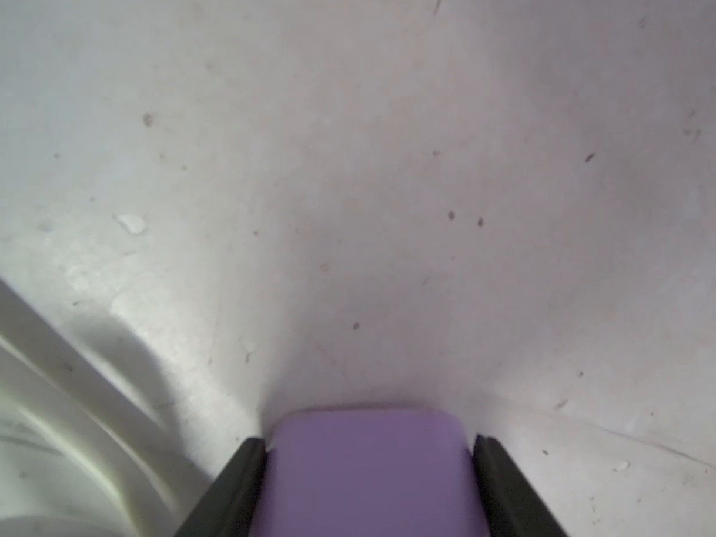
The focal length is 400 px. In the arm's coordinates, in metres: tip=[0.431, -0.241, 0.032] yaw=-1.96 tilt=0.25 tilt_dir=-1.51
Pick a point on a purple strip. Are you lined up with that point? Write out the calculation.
Purple strip: pixel (368, 506)
Spot straight below the gripper: (367, 429)
Gap right in the image ≈ -0.006 m
Gap up in the image ≈ 0.008 m (as if seen from straight overhead; perspective puts the point's pixel below the landing spot)
Image right, in the arm's axes = (cos(yaw), sin(yaw)) = (cos(-1.96), sin(-1.96)) = (-0.379, -0.925)
Image up, in the arm's axes = (-sin(yaw), cos(yaw)) = (0.925, -0.379)
Move = gap right × image right + gap up × image up = -0.006 × (-0.379, -0.925) + 0.008 × (0.925, -0.379) = (0.010, 0.003) m
Goal = tip + move = (0.431, -0.241) + (0.010, 0.003) = (0.441, -0.238) m
Length of the move = √(0.010² + 0.003²) = 0.010 m
Lined up (within 0.02 m)? 0.010 < 0.02, so yes
